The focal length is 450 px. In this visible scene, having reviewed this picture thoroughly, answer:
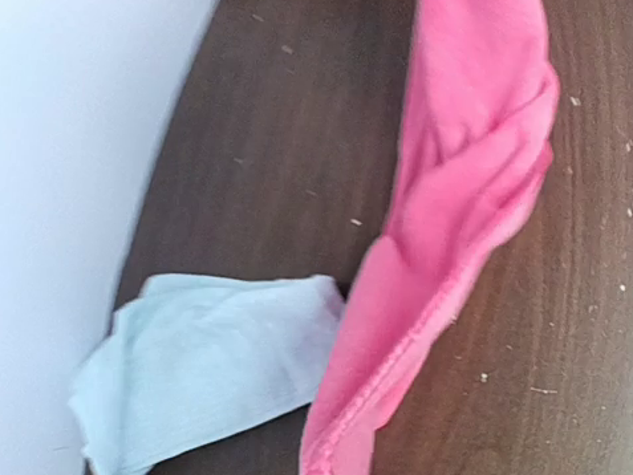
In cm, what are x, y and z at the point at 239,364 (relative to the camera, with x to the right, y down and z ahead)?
(-6.3, 10.3, 35.0)

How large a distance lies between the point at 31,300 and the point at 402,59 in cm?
44.3

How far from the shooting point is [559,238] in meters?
0.286

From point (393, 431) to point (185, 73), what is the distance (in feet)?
1.594

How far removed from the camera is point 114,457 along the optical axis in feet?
1.176

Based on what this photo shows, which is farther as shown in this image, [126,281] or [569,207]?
[126,281]

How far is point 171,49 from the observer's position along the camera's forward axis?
1.694 feet

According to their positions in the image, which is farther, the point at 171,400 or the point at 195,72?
the point at 195,72

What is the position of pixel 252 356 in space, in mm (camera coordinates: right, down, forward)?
(-51, 94, 343)

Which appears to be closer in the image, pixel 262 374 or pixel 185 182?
pixel 262 374

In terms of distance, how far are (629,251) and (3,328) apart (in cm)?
55.8

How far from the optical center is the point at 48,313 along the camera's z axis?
0.419m

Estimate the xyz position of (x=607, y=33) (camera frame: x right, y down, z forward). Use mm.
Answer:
(246, -179, 301)

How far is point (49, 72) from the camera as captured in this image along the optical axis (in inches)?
15.25

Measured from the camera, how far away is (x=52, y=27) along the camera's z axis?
379 mm

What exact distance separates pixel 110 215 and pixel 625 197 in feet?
1.660

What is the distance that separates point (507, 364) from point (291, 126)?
0.290 meters

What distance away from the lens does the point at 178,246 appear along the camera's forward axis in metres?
0.458

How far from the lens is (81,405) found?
1.225 ft

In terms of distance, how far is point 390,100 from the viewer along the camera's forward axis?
0.383 meters

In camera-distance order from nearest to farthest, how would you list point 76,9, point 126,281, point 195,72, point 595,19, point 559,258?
point 559,258 → point 595,19 → point 76,9 → point 126,281 → point 195,72

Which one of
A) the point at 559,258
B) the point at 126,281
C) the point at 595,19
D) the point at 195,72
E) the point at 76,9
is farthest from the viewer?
the point at 195,72
